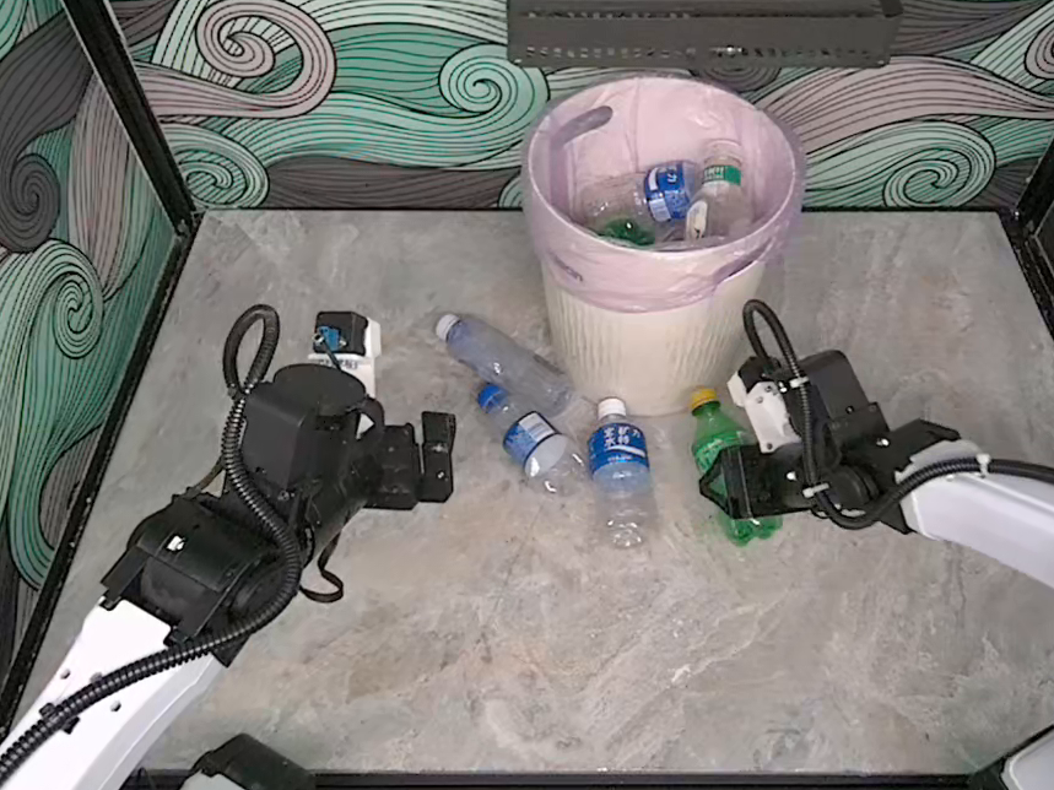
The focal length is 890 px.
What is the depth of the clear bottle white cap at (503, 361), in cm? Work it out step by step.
Real span: about 19.2 cm
Endpoints: (433, 326), (573, 396)
Span in pixels = sqrt((573 - 433)^2 + (396 - 326)^2) = 157 px
Distance = focal length * real span / span in pixels = 890 * 19.2 / 157 = 108.8 cm
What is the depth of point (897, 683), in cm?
83.9
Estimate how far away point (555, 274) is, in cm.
87.5
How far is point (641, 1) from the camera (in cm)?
95.7
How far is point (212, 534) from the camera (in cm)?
49.7
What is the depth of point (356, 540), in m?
0.933
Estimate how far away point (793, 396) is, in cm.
74.4
